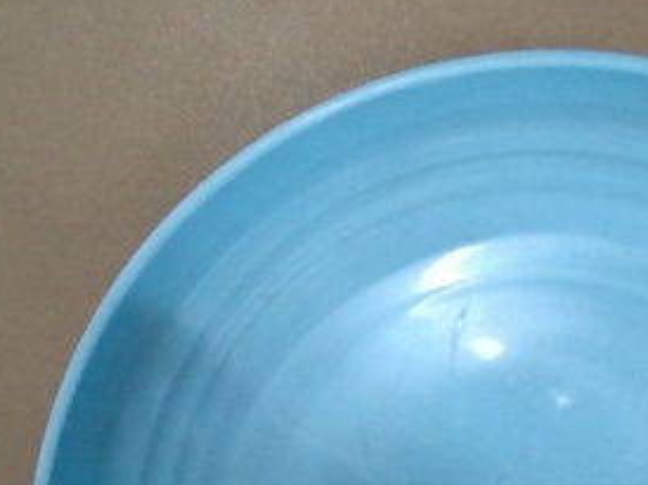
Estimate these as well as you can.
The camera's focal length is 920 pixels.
1. depth from camera for pixel [403, 31]
In m, please.
0.206 m
2. Pixel [55, 211] or pixel [564, 370]: which one is nearer the camera?
pixel [564, 370]
3. how far apart pixel [564, 370] and pixel [639, 476]
In m, please.
0.027 m
4. How far into the scene is pixel [564, 242], counting from the camera? In m, please.
0.188 m
5. In terms of depth, which comes first from the camera: pixel [13, 356] or pixel [639, 476]?
pixel [639, 476]
6. distance from camera to pixel [386, 178]? In m, please.
0.190 m
